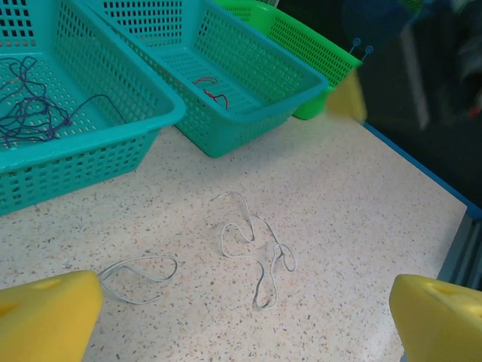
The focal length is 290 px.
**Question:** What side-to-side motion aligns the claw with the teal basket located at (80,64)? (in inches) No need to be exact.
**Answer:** Left 9 inches

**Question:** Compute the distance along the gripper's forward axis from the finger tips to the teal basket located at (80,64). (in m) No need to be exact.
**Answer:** 0.37 metres

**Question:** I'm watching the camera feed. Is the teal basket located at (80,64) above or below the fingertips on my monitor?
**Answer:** Above

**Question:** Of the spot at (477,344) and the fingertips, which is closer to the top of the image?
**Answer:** The fingertips

